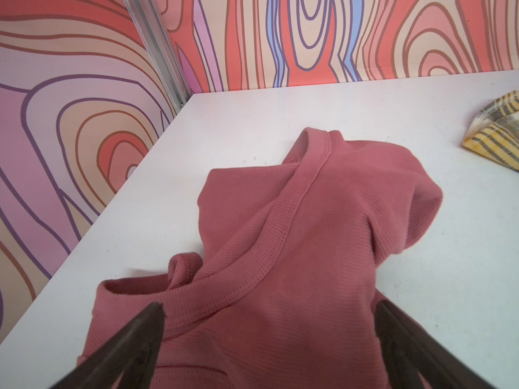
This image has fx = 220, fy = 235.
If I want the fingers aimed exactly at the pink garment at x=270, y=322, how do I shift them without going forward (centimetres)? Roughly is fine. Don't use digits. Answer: right zero centimetres, then down two centimetres
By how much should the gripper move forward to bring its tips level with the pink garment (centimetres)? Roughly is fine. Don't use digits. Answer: one centimetre
